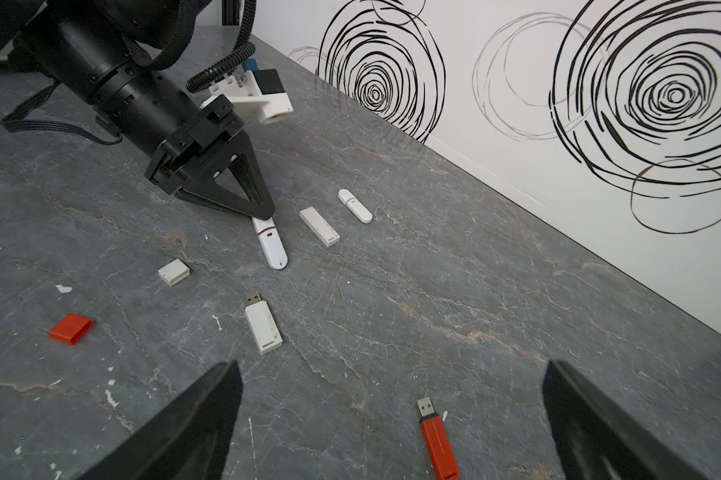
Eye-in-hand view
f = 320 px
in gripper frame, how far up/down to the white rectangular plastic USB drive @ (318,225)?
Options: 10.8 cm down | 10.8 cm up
10.8 cm down
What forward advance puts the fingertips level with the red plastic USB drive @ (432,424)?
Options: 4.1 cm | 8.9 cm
8.9 cm
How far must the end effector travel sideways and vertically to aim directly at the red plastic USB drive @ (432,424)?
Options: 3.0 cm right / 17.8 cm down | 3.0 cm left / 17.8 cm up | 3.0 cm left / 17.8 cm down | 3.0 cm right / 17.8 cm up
3.0 cm right / 17.8 cm down
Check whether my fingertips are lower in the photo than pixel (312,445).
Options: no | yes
no
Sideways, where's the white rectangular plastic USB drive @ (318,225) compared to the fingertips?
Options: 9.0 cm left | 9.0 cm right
9.0 cm left
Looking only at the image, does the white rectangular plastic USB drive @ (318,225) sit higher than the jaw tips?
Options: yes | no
yes
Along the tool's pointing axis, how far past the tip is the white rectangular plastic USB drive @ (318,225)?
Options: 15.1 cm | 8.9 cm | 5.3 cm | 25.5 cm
25.5 cm
